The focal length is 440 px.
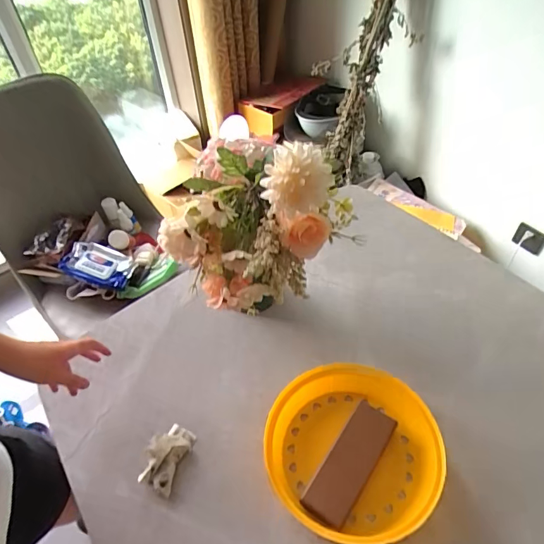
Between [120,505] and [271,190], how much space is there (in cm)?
45.4

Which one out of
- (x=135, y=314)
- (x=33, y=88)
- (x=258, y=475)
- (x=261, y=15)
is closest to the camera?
(x=258, y=475)

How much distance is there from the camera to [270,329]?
0.750 m

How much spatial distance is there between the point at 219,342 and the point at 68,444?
10.38 inches

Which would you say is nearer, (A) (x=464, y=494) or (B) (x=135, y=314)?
(A) (x=464, y=494)

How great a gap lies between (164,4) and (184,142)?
0.484 meters

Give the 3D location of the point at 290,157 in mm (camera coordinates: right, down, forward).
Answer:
(18, -108, 417)

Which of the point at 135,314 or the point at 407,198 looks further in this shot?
the point at 407,198

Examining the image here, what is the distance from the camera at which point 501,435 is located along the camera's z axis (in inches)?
23.33

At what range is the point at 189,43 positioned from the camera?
1.608m

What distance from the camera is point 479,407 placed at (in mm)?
618

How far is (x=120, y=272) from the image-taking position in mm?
1081

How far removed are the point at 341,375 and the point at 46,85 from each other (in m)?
0.968

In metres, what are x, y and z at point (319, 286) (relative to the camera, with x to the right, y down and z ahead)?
(0.086, 0.026, 0.803)

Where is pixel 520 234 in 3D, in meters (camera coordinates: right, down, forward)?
(0.747, -0.113, 1.337)

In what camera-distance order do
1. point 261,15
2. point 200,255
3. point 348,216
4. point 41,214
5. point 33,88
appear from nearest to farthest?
1. point 200,255
2. point 348,216
3. point 33,88
4. point 41,214
5. point 261,15

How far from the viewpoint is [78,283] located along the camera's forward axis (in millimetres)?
1100

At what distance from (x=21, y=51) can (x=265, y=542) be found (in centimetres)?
163.4

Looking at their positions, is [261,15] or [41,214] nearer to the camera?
[41,214]

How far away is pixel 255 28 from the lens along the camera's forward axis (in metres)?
1.584

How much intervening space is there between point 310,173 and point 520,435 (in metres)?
0.464

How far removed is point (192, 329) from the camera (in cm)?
75.6

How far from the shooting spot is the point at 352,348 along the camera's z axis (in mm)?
707
